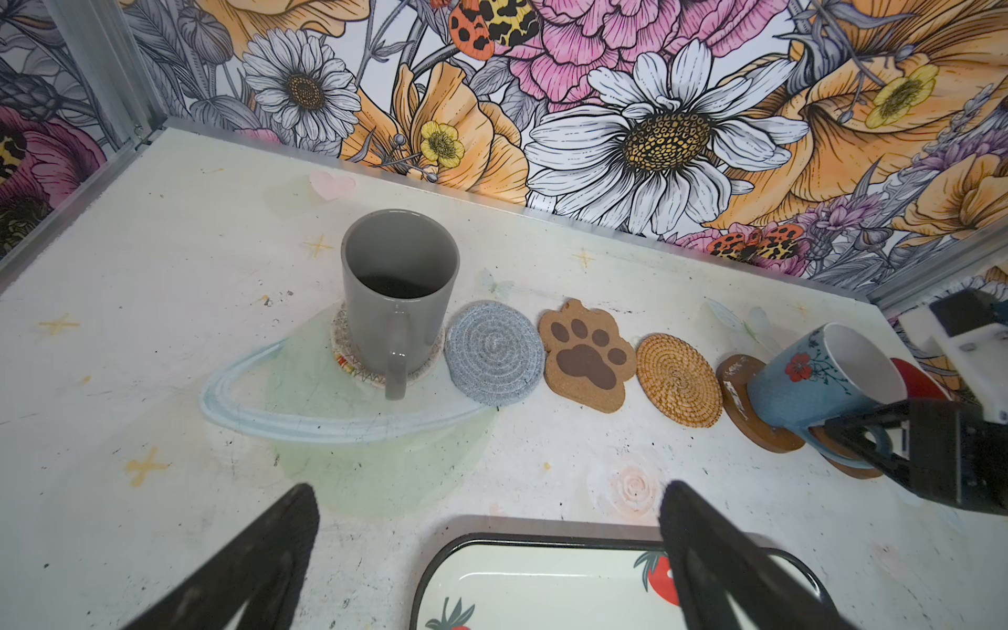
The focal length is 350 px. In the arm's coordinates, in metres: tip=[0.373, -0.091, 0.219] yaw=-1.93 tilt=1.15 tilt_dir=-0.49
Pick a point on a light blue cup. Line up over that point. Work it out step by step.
Light blue cup: at (831, 377)
Spot straight below the gripper: (410, 568)
Offset right in the image ≈ 0.352 m
Offset up in the image ≈ 0.127 m
Image right, in the arm's axes = (cos(yaw), sin(yaw)) = (cos(-1.93), sin(-1.93)) = (-0.352, -0.936)
Image up, in the arm's axes = (-sin(yaw), cos(yaw)) = (0.936, -0.352)
Move = offset right · image right + offset up · image up = 0.352 · (-0.352, -0.936) + 0.127 · (0.936, -0.352) = (-0.005, -0.374) m
Goal = tip + move = (0.373, -0.091) + (-0.005, -0.374) = (0.368, -0.465) m
Distance to move = √((-0.005)² + (-0.374)²) = 0.374 m
Already lined up (within 0.02 m)? 0.374 ≥ 0.02, so no
